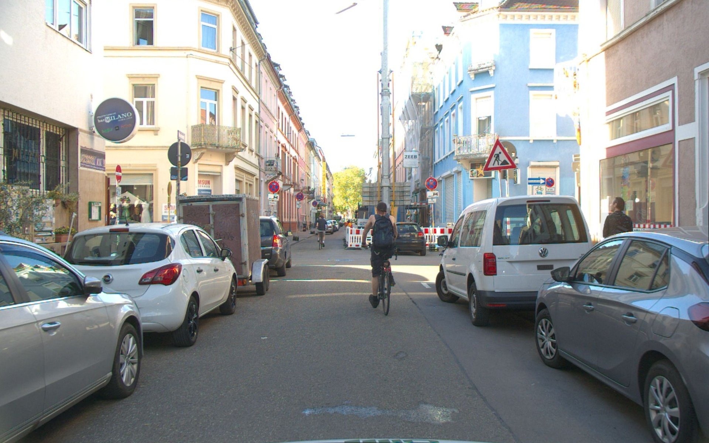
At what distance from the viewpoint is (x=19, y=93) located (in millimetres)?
10796

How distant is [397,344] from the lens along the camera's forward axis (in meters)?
7.33

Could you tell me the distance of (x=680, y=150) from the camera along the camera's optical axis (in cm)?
1066

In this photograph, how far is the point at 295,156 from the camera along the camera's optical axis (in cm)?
6457

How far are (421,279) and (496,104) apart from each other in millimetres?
15865

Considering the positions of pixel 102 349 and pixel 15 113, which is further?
pixel 15 113

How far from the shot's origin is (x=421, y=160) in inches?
1628

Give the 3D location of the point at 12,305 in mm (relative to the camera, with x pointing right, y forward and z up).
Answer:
(-2060, 3530, -496)

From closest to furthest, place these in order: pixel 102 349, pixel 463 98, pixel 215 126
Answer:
pixel 102 349, pixel 215 126, pixel 463 98

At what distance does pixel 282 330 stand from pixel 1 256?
4.96 meters

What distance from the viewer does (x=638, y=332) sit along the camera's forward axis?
4.38 m

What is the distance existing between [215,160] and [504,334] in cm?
2345

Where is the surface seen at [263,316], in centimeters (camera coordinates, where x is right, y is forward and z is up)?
(-154, 951, -149)

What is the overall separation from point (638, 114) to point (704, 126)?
3.67 meters

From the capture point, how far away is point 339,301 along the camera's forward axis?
431 inches

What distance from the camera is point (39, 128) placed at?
12128mm

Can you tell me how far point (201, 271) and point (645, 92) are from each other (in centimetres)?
932

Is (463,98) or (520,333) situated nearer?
(520,333)

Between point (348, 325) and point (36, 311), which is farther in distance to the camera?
point (348, 325)

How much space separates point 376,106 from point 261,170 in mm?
8736

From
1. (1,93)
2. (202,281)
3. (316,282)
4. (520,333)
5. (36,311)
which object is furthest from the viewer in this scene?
(316,282)

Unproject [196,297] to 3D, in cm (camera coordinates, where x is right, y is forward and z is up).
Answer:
(-207, 752, -96)

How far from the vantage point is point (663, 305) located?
161 inches
